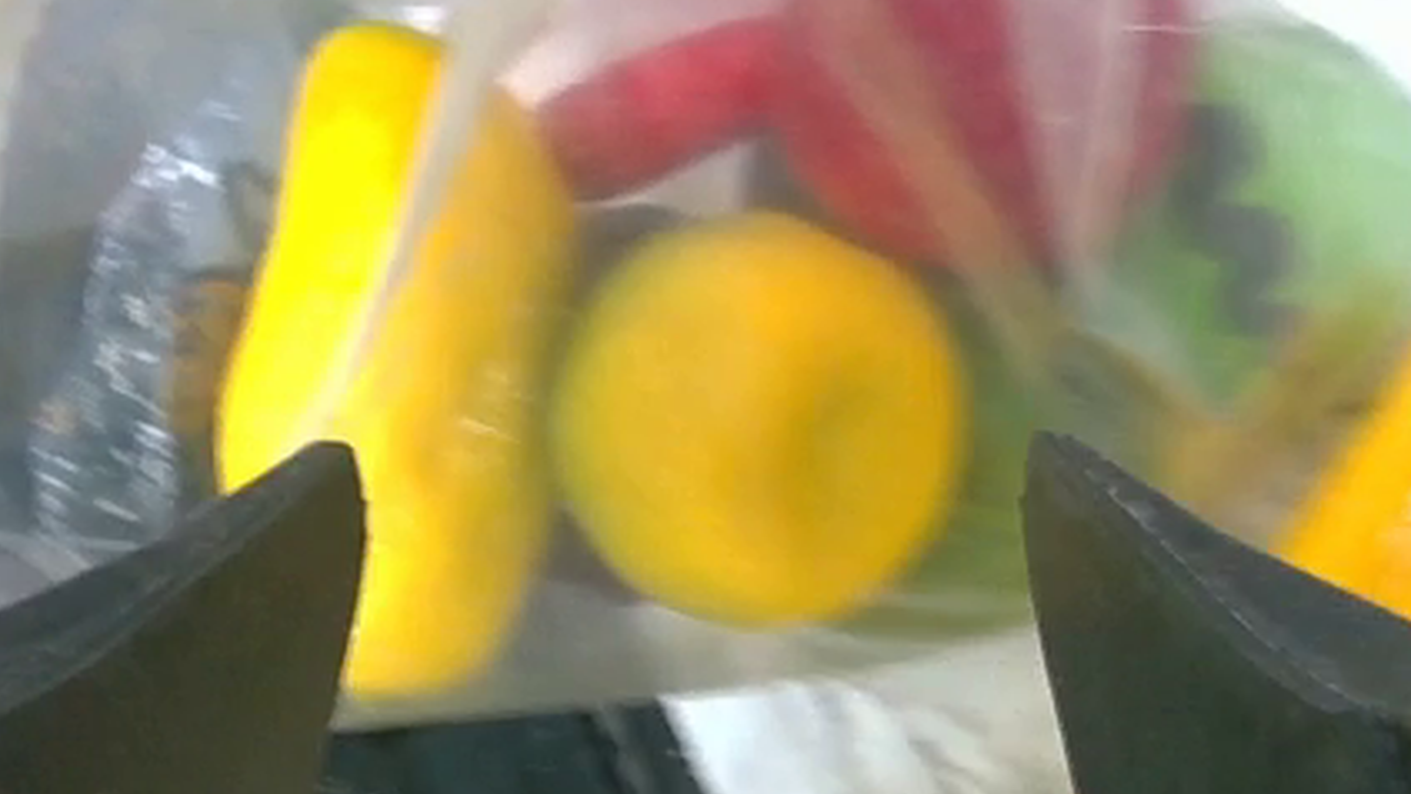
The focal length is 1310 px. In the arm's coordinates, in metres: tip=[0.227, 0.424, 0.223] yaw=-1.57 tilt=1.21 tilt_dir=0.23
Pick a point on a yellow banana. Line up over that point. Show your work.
Yellow banana: pixel (388, 351)
Spot straight below the gripper: (1145, 570)
Offset right in the image ≈ -0.079 m
Offset up in the image ≈ 0.030 m
Image right, in the arm's axes = (cos(yaw), sin(yaw)) = (cos(-1.57), sin(-1.57)) = (0.001, -1.000)
Image up, in the arm's axes = (-sin(yaw), cos(yaw)) = (1.000, 0.001)
Move = offset right · image right + offset up · image up = -0.079 · (0.001, -1.000) + 0.030 · (1.000, 0.001) = (0.030, 0.079) m
New position = tip + move = (0.227, 0.424) + (0.030, 0.079) = (0.257, 0.503) m
Distance to move = √(0.030² + 0.079²) = 0.085 m
Lined up already (within 0.02 m)? 0.085 ≥ 0.02, so no
